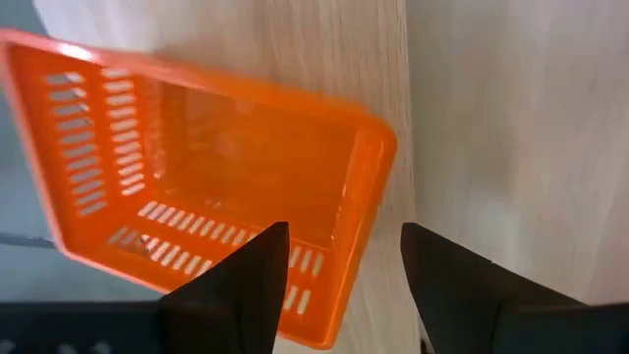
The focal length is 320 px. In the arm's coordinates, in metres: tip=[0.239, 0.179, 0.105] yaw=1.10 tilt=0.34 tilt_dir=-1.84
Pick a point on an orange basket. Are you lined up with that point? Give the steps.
Orange basket: pixel (184, 153)
Going straight down, the gripper lands at: (388, 146)
Offset right in the image: about -0.113 m
Offset up in the image: about 0.000 m
Image right, in the arm's axes = (cos(yaw), sin(yaw)) = (cos(1.10), sin(1.10)) = (0.454, 0.891)
Image up, in the arm's axes = (-sin(yaw), cos(yaw)) = (-0.891, 0.454)
Move = offset right * image right + offset up * image up = -0.113 * (0.454, 0.891) + 0.000 * (-0.891, 0.454) = (-0.051, -0.101) m
Target = tip + move = (0.239, 0.179) + (-0.051, -0.101) = (0.188, 0.078) m
Distance to move = sqrt((-0.051)^2 + (-0.101)^2) = 0.113 m
Lined up (within 0.02 m)? 0.113 >= 0.02, so no
